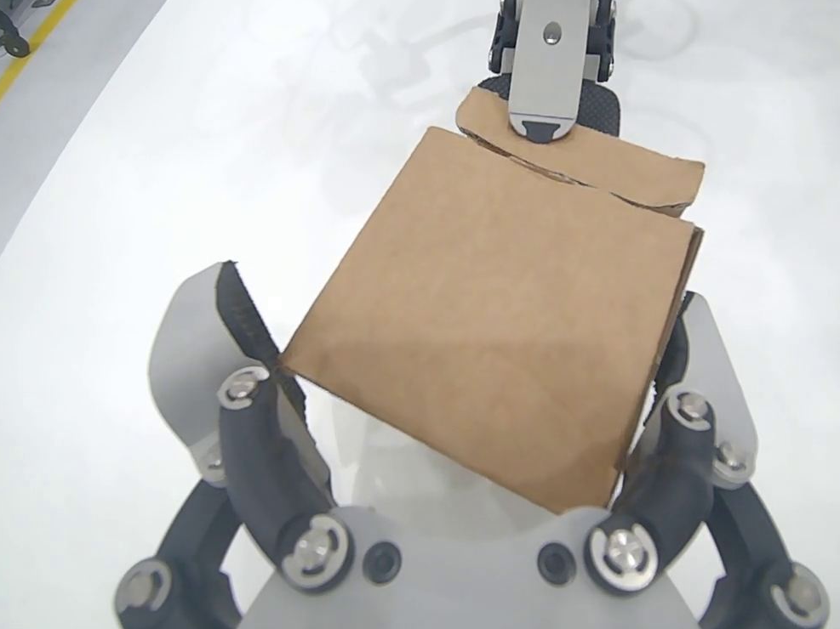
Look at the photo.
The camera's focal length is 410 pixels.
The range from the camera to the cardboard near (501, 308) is 10.1cm.
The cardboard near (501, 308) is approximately 8.3cm in width.
